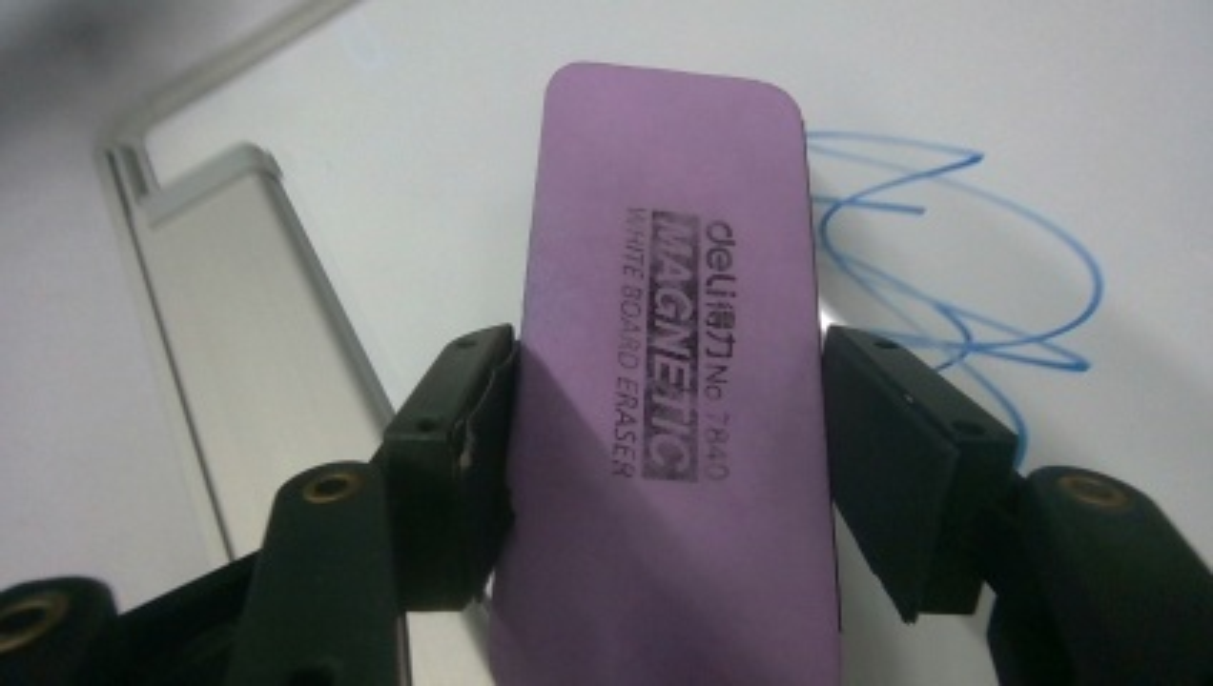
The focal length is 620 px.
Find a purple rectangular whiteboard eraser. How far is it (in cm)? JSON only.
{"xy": [668, 581], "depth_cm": 8.3}
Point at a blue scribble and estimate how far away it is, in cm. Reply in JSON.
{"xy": [1008, 344], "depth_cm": 13.2}
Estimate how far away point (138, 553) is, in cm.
15.8
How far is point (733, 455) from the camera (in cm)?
8.9
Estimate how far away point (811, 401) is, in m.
0.092
